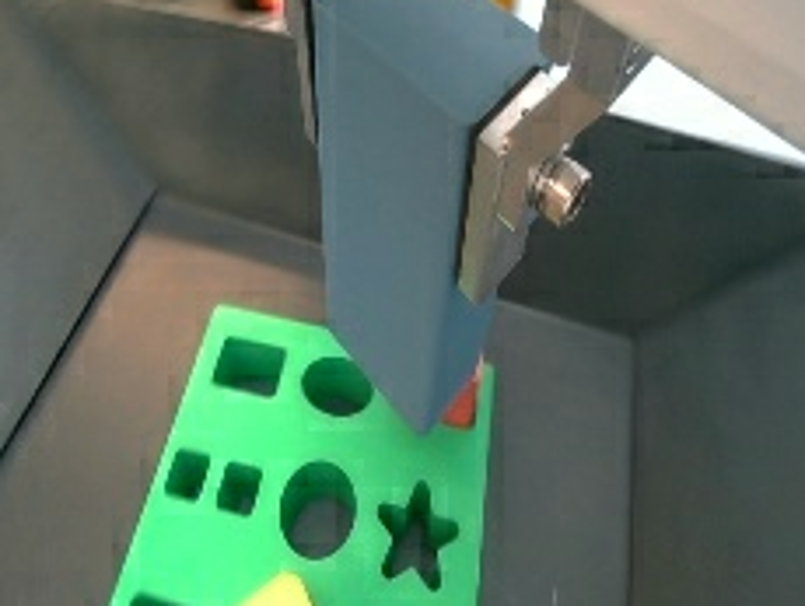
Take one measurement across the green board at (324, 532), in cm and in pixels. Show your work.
True span ≈ 23.2 cm
Edges: (140, 520), (482, 544)
Apparent span = √((482 − 140)² + (544 − 520)²) = 343 px
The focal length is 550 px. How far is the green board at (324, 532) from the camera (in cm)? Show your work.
Depth = focal length × true span ÷ apparent span = 550 × 23.2 ÷ 343 = 37.2 cm
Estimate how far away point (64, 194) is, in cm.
51.5
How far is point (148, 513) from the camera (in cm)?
37.4
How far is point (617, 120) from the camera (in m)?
0.413
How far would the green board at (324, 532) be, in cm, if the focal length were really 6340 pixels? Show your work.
Depth = focal length × true span ÷ apparent span = 6340 × 23.2 ÷ 343 = 428.8 cm
